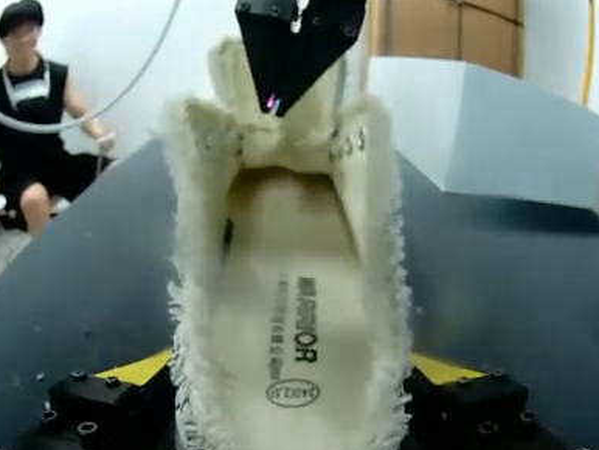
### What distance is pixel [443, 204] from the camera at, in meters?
0.305 meters

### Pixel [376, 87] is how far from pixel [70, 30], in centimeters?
162.4 centimeters

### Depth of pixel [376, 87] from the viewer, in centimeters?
55.9 centimeters

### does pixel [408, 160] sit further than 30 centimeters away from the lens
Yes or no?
yes

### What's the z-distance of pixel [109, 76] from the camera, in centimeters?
132.7 centimeters

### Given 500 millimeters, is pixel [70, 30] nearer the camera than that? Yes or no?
no

